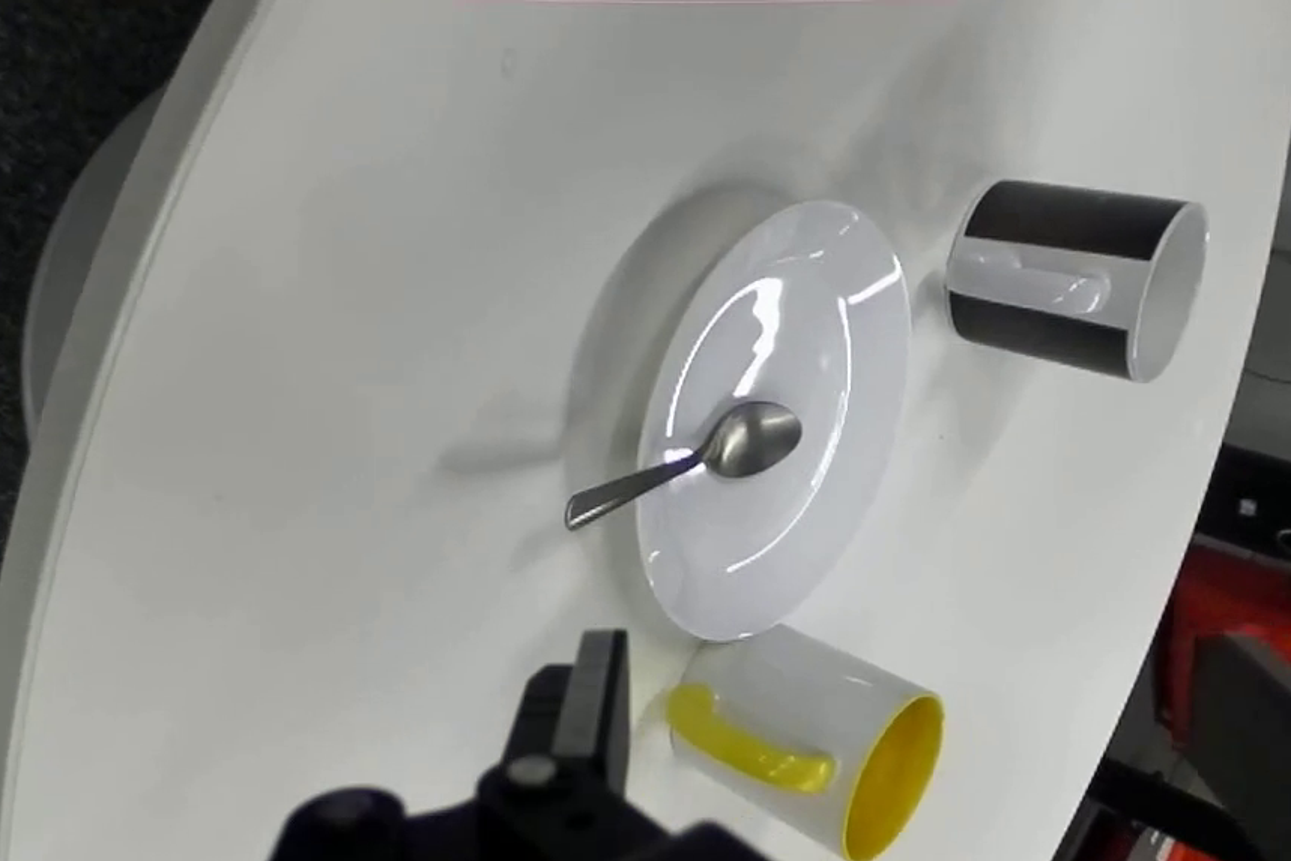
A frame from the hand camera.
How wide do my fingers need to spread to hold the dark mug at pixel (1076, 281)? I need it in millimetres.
Approx. 83 mm
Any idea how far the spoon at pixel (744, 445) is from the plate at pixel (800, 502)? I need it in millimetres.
Approx. 73 mm
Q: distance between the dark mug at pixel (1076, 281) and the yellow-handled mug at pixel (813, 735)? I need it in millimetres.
Approx. 244 mm
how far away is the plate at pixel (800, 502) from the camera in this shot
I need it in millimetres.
Approx. 485 mm
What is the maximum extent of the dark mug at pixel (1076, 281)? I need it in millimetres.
Approx. 131 mm
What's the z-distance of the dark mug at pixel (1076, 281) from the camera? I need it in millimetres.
Approx. 478 mm
